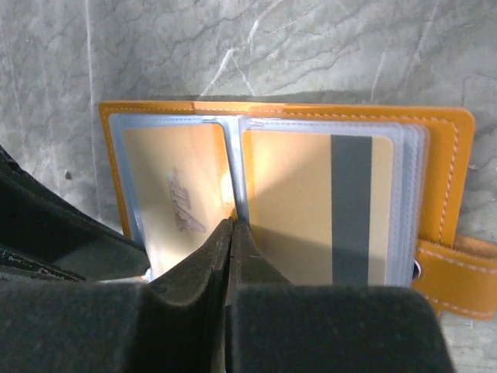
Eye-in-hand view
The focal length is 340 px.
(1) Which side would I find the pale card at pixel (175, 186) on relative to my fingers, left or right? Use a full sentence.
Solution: In this image, the pale card at pixel (175, 186) sits on the gripper's left.
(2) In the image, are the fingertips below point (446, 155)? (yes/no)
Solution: Yes.
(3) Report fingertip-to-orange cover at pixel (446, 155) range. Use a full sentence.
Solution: From the fingertips, the distance to the orange cover at pixel (446, 155) comes to 86 mm.
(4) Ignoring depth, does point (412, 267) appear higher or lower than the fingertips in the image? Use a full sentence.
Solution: Point (412, 267) is lower in the image.
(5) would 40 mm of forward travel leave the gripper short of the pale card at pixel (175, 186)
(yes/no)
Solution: no
